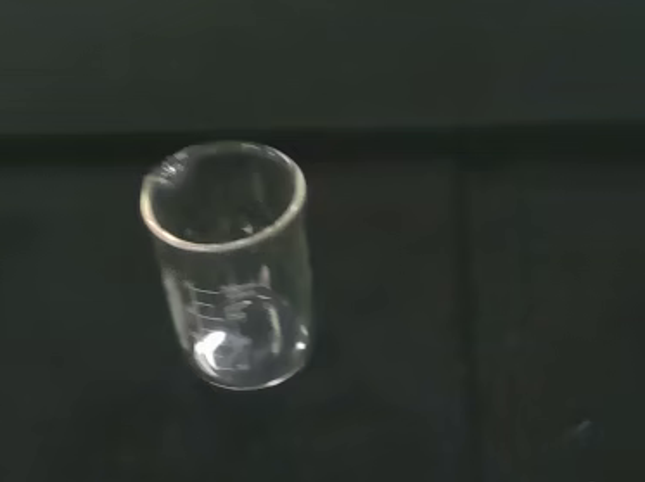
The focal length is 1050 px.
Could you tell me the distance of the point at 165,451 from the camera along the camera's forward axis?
0.462 metres

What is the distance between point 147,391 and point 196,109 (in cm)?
20.7

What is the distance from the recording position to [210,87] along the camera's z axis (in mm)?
644

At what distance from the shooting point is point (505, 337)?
0.498 meters

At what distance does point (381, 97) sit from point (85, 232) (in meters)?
0.193

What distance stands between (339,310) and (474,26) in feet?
0.826

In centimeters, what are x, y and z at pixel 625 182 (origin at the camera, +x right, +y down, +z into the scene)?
(16.3, -3.2, 56.9)

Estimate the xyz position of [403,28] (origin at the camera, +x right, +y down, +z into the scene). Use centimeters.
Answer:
(5.2, -13.6, 67.9)

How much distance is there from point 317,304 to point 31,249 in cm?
15.5

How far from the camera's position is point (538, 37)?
0.664 meters

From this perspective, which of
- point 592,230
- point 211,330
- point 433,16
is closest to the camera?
point 211,330

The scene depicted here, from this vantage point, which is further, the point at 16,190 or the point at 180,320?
the point at 16,190

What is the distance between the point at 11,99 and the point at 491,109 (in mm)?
288

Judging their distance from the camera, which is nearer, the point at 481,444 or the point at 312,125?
the point at 481,444

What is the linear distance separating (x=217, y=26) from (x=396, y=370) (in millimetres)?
303

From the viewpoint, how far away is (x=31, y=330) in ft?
1.686

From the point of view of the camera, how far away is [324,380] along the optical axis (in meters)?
0.484

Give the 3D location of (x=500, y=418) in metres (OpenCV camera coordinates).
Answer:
(0.079, 0.079, 0.465)

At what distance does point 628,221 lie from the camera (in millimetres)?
547

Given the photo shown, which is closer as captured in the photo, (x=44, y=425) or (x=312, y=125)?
(x=44, y=425)

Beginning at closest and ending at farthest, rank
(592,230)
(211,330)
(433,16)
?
1. (211,330)
2. (592,230)
3. (433,16)

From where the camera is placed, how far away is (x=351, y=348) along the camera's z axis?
1.631ft

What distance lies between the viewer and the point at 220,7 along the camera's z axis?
0.704 meters
